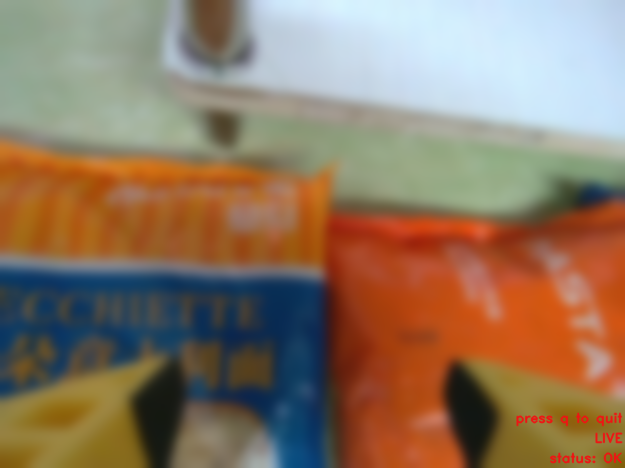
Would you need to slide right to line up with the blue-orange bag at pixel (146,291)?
No
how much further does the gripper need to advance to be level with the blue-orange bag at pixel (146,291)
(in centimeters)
3.8 centimeters
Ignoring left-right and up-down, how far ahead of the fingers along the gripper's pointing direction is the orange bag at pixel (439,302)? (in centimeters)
5.7 centimeters
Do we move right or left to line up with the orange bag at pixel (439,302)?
Right
